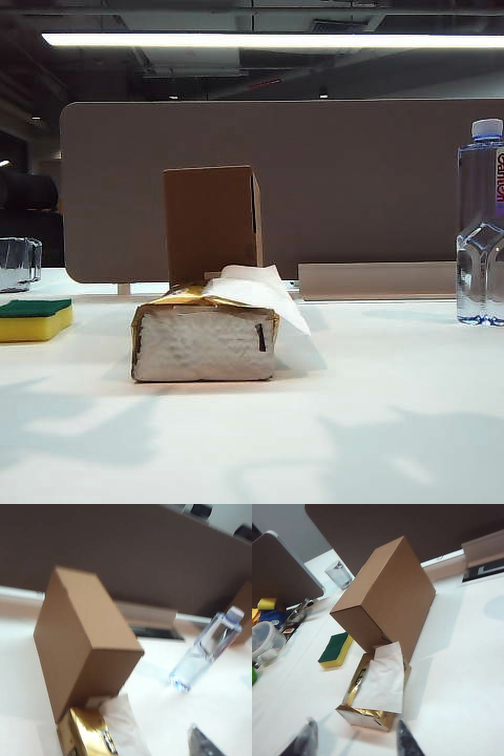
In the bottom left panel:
Not the pixel distance, the real one: how far is the tissue pack at (90,741) from the spot at pixel (176,716)? Answer in centimeters.
27.4

Pick the farther one: the tissue pack at (90,741) or the spot at pixel (193,691).
spot at pixel (193,691)

How far away from the viewer does the spot at pixel (176,716) sit? Answer in centimeters.
59.9

Of the spot at pixel (145,590) and the spot at pixel (117,670), which lies nearer to the camera?
spot at pixel (117,670)

between the spot at pixel (218,551) and the spot at pixel (179,529) which is further from camera
spot at pixel (218,551)

Depth reading at the spot at pixel (168,677)? Answer in centimeters.
70.7

The spot at pixel (193,691) to the spot at pixel (117,670), how far? Answer in centimeters.
36.2

